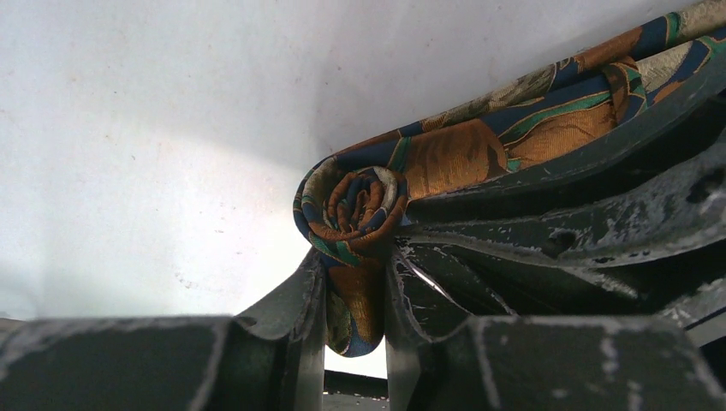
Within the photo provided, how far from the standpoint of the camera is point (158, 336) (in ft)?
0.11

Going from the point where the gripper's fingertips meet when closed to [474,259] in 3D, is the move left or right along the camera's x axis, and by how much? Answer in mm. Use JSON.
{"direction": "right", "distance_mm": 38}

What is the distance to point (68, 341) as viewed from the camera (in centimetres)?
3.3

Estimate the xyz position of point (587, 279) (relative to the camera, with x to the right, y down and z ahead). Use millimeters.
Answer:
(52, 17, 85)

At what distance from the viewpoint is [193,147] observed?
162mm

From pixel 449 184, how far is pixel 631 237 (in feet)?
0.33

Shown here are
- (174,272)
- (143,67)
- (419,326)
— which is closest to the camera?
(419,326)

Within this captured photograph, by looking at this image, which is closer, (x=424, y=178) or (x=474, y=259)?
(x=474, y=259)

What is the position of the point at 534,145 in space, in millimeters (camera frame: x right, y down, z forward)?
(79, -29, 172)

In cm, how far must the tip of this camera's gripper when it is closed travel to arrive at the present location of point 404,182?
3.3

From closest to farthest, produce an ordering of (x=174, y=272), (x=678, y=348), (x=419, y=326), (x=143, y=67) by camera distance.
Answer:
(x=678, y=348) → (x=419, y=326) → (x=143, y=67) → (x=174, y=272)

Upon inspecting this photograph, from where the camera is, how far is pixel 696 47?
16.6 centimetres

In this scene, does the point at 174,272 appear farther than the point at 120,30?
Yes

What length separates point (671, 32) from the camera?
168mm

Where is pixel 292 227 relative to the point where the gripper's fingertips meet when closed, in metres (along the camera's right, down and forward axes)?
(-0.035, -0.007, 0.040)

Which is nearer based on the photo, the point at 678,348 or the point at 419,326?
the point at 678,348

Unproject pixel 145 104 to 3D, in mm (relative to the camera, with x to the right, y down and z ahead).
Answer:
(-90, -42, 150)

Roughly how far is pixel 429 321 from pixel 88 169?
0.536 ft

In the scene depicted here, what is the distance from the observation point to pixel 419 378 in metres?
0.06

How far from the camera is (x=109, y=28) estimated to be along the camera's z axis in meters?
0.14

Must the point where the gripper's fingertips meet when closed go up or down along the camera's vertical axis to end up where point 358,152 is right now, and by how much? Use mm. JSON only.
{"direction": "up", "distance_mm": 42}

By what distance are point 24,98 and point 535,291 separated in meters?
0.20

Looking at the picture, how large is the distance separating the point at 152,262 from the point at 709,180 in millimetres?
210

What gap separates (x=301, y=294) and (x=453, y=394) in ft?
0.15

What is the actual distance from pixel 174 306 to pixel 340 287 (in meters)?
0.13

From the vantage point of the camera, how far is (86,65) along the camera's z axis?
0.460 ft

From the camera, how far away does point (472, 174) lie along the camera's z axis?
17.4cm
